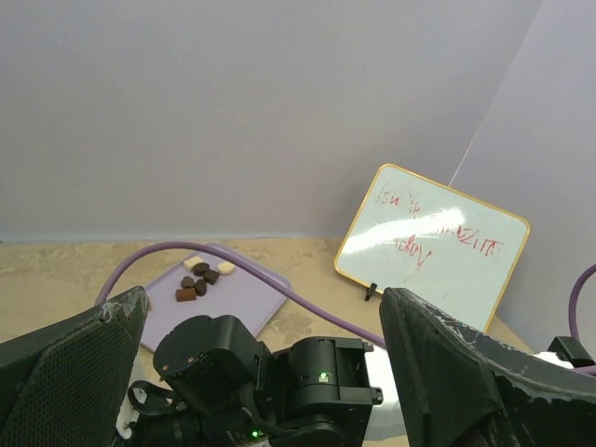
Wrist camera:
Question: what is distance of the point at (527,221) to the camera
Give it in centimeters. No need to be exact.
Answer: 93

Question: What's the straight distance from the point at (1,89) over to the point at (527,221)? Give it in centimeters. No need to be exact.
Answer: 107

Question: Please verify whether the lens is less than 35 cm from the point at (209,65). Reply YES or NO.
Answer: NO

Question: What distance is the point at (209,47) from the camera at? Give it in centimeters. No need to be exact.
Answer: 70

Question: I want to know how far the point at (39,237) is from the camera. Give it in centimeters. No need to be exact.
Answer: 78

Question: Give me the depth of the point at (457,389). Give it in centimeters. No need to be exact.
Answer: 9

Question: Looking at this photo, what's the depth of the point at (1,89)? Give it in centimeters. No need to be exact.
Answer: 62

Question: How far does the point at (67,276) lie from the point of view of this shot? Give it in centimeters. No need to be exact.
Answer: 71

